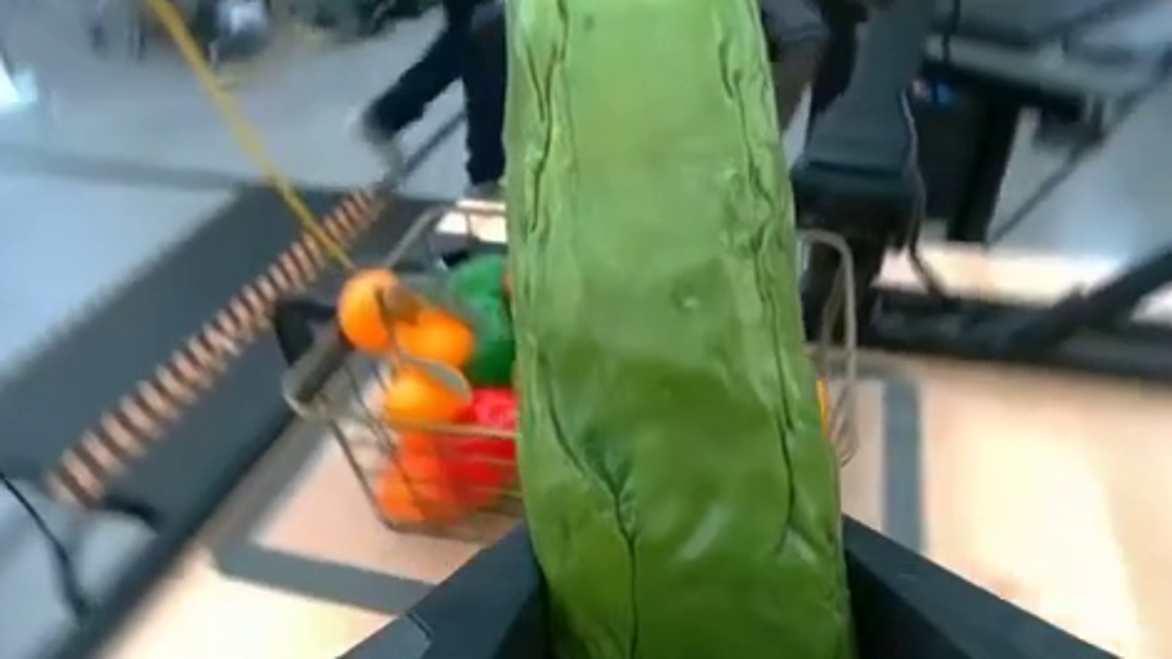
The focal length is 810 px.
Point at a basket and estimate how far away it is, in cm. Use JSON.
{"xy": [434, 471], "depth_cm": 43.2}
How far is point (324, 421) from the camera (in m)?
0.571
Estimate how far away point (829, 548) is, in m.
0.082
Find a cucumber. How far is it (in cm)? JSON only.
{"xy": [678, 458], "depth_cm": 7.9}
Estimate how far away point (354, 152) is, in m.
3.097
